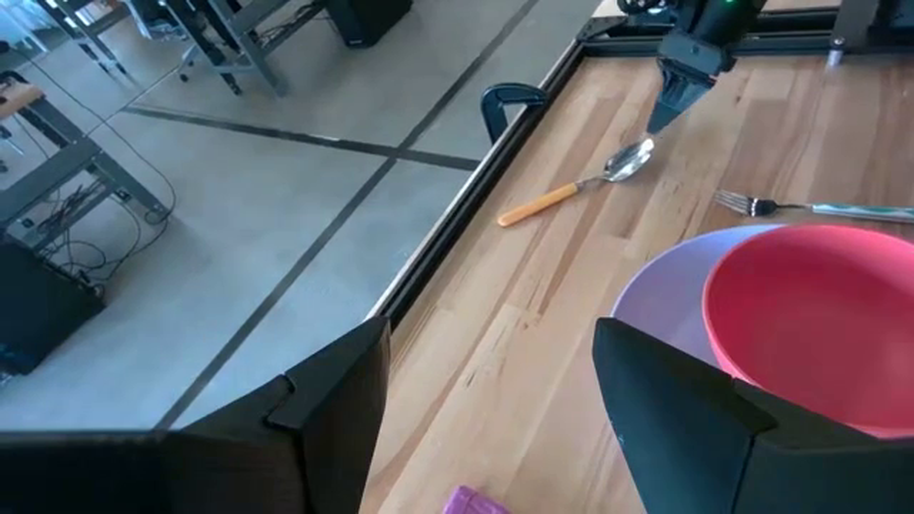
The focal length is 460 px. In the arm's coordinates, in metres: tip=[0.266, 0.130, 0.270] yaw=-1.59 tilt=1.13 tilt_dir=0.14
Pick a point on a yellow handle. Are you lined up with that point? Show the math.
Yellow handle: pixel (539, 206)
Where the gripper would land if lowered vertically: below the picture
Error right in the picture ≈ -0.007 m
Error up in the picture ≈ 0.353 m
Picture right, in the arm's axes = (cos(yaw), sin(yaw)) = (cos(-1.59), sin(-1.59)) = (-0.019, -1.000)
Picture up, in the arm's axes = (-sin(yaw), cos(yaw)) = (1.000, -0.019)
Move = error right × picture right + error up × picture up = -0.007 × (-0.019, -1.000) + 0.353 × (1.000, -0.019) = (0.353, 0.000) m
Target = tip + move = (0.266, 0.130) + (0.353, 0.000) = (0.619, 0.130) m
Distance to move = √(0.353² + 0.000²) = 0.353 m
Lined up (within 0.02 m)? 0.353 ≥ 0.02, so no
